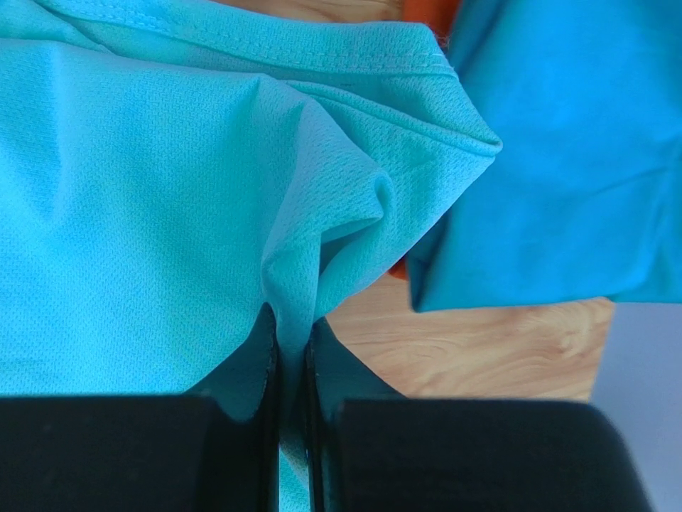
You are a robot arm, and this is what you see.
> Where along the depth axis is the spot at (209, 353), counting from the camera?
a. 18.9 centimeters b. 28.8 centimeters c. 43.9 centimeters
a. 18.9 centimeters
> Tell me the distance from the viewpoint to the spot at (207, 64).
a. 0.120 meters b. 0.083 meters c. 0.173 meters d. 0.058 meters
c. 0.173 meters
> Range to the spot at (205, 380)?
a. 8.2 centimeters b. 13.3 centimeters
a. 8.2 centimeters
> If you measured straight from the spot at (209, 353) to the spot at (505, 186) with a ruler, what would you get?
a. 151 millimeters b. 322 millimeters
a. 151 millimeters
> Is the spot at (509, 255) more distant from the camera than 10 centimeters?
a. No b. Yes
b. Yes
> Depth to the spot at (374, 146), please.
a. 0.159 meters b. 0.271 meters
a. 0.159 meters
